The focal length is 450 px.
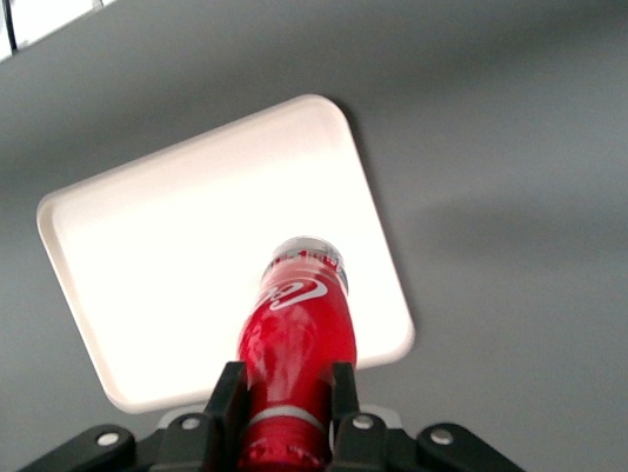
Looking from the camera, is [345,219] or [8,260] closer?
[345,219]

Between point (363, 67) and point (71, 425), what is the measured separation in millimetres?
541

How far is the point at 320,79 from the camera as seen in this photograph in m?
0.416

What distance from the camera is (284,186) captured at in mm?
442

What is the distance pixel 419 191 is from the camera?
1.373ft

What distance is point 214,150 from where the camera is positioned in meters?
0.449

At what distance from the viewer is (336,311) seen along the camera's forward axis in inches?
6.78

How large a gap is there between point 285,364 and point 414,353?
1.103 ft

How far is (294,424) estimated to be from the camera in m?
0.124

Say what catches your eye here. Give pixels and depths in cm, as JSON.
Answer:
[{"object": "cream-white tray", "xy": [153, 266], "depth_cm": 48.9}, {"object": "bottle", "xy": [296, 325], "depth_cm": 15.8}]

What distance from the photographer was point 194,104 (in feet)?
1.455

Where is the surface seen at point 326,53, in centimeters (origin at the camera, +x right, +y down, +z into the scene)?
(1.1, -16.6, 41.0)

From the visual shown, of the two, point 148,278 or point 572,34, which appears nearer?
point 572,34

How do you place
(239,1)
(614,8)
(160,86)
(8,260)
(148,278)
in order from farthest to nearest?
(8,260) > (148,278) > (160,86) > (239,1) > (614,8)

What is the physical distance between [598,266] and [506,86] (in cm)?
17.8

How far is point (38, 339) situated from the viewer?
0.541m

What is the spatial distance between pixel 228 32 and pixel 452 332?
0.357 meters

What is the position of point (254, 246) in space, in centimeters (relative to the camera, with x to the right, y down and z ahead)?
(-6.0, 1.1, 46.1)
